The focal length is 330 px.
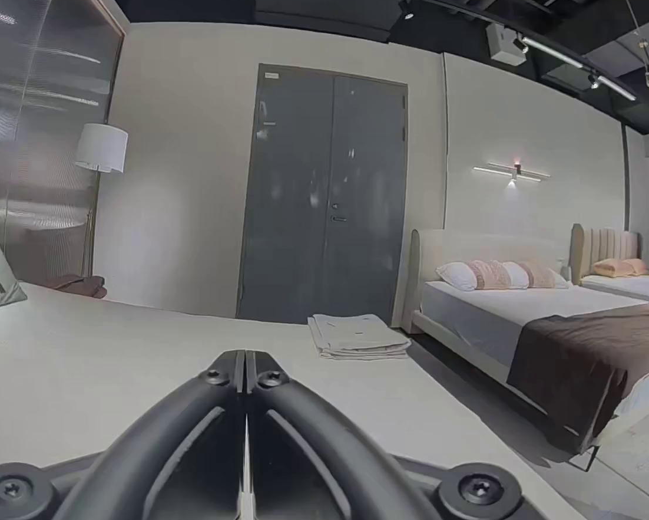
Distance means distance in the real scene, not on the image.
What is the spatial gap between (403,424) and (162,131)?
111.90 inches

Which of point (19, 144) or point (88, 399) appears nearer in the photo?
point (88, 399)

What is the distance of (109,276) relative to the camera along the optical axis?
2.564 m

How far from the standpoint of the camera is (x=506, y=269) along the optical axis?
2.765 m

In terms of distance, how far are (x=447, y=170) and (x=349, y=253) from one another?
1.270 metres

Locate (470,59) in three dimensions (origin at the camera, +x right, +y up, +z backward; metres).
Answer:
(1.717, 2.064, -3.038)

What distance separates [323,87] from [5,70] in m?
2.544

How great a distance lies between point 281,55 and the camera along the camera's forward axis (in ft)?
8.740

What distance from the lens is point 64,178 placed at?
74.21 inches

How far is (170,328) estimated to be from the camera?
3.461 ft

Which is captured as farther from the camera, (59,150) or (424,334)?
(424,334)

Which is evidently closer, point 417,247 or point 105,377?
point 105,377

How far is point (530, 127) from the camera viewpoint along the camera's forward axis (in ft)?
10.711

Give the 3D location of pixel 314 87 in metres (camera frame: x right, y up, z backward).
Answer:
(-0.041, 1.549, -2.764)

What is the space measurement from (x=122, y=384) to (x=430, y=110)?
3317 mm

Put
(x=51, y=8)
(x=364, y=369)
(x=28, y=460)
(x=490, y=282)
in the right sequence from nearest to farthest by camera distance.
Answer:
(x=28, y=460) < (x=364, y=369) < (x=51, y=8) < (x=490, y=282)

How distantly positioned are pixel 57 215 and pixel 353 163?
2.490m

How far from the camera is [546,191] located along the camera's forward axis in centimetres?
337.6

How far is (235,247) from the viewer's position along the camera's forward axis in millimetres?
2787

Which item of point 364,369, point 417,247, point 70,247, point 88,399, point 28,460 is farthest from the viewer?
point 417,247

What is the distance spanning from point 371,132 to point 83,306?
268.8 centimetres

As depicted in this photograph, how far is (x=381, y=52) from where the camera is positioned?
285.5 cm

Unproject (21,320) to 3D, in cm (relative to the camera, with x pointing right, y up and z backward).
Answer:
(-94.3, -24.1, -75.8)
